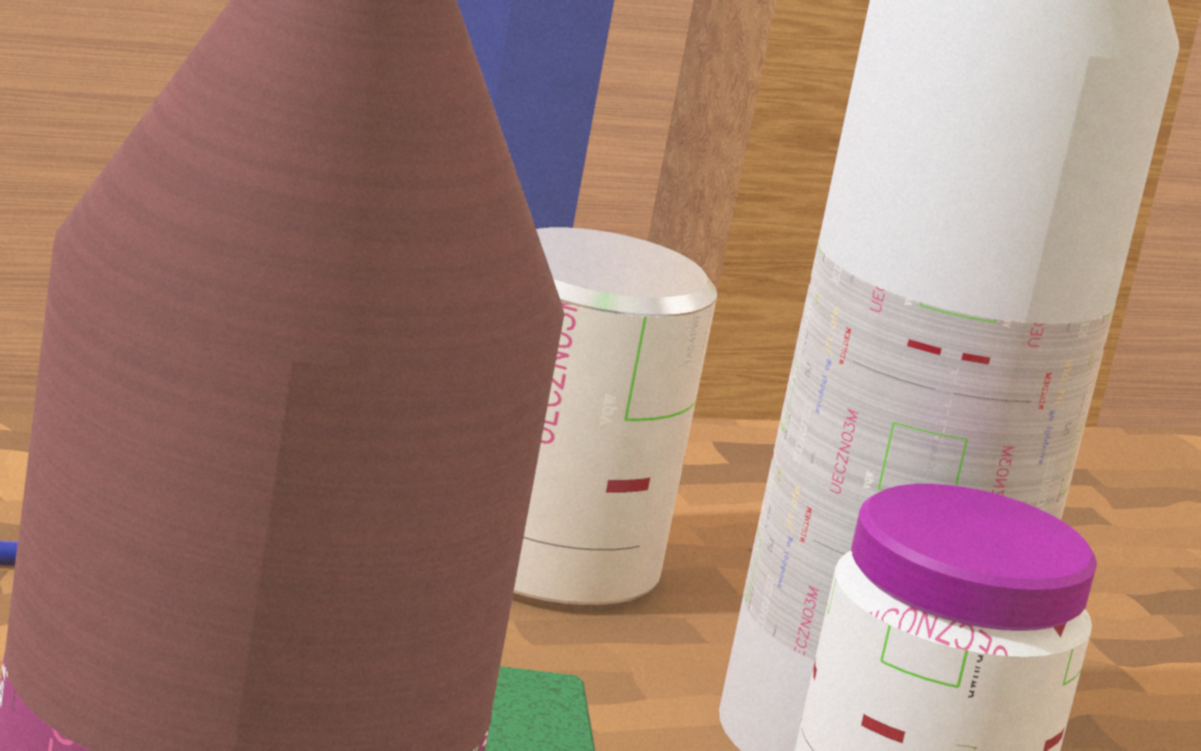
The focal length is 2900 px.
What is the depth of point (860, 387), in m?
0.83
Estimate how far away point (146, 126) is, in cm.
48.0
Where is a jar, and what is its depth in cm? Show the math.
Pixel: (950, 627)
Endpoints: (826, 606), (1082, 663)
Apparent span = sqrt((1082 - 826)^2 + (663 - 606)^2) = 262 px
Actual span: about 6.9 cm
Depth = focal length * actual span / apparent span = 2900 * 6.9 / 262 = 76.4 cm
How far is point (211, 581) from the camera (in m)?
0.47
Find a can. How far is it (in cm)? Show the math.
Pixel: (614, 419)
Endpoints: (603, 609), (628, 237)
Apparent span = sqrt((628 - 603)^2 + (609 - 237)^2) = 373 px
Actual span: about 12.4 cm
Depth = focal length * actual span / apparent span = 2900 * 12.4 / 373 = 96.4 cm
